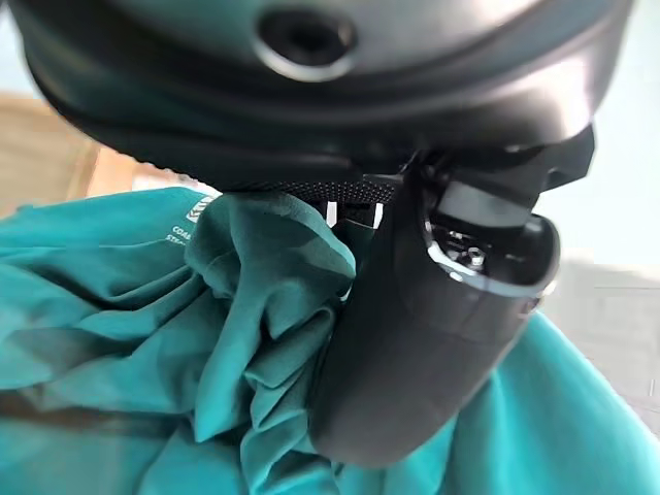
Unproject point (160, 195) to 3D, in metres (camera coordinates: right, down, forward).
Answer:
(-0.106, -0.037, 0.180)

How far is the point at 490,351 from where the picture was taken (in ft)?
0.217

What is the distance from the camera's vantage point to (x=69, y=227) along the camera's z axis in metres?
0.153

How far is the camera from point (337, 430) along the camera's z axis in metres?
0.085

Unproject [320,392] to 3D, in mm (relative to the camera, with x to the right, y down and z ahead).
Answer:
(-7, 36, 85)

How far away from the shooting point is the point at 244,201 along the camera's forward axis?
0.080 meters

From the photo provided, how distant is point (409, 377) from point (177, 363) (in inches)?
2.68

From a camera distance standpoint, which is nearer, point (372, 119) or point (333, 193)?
point (372, 119)

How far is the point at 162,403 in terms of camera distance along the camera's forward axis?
0.306 ft

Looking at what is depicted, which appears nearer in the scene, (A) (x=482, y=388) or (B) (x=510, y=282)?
(B) (x=510, y=282)

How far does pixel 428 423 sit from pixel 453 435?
0.029m

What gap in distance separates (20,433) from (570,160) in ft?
0.558

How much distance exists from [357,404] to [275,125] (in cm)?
6.7

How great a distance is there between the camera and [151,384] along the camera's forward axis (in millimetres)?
94

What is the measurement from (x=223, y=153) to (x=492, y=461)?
4.45 inches

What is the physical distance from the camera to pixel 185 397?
3.62 inches

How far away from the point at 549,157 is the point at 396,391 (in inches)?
2.36

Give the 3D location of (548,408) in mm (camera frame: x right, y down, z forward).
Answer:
(64, 47, 99)

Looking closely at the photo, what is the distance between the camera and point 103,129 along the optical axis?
0.194 ft

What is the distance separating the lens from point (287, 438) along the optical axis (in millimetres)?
87

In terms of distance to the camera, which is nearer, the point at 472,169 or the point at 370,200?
the point at 472,169
